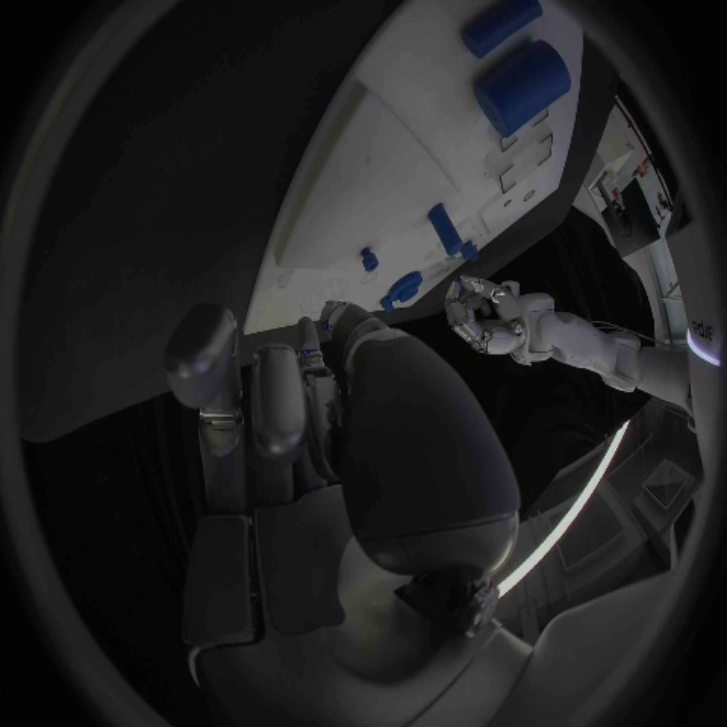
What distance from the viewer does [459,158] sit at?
0.12 meters

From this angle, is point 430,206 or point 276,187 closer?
point 276,187

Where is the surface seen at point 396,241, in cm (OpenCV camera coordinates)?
(3.6, -9.3, 17.9)

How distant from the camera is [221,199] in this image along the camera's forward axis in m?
0.09

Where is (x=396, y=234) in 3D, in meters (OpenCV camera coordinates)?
(0.034, -0.092, 0.166)

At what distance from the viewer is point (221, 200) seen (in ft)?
0.28

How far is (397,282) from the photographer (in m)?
0.31

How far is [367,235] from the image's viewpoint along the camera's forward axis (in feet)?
0.49

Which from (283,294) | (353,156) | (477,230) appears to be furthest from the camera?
(477,230)

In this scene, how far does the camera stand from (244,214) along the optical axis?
10.2cm

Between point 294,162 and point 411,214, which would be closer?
point 294,162

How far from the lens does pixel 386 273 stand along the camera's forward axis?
0.26 m

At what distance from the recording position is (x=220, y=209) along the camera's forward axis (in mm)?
90

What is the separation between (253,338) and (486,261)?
556 millimetres

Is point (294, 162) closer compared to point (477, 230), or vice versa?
point (294, 162)

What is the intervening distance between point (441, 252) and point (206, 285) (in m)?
0.30

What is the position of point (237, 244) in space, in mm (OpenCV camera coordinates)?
(-83, -66, 118)

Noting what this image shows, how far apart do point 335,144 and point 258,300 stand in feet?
0.44

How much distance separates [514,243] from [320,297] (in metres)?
0.54

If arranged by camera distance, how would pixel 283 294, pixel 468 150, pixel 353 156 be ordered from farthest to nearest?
pixel 283 294
pixel 468 150
pixel 353 156

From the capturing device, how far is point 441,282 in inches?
17.47

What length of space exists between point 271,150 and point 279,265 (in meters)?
0.06

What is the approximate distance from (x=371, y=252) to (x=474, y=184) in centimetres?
13.1
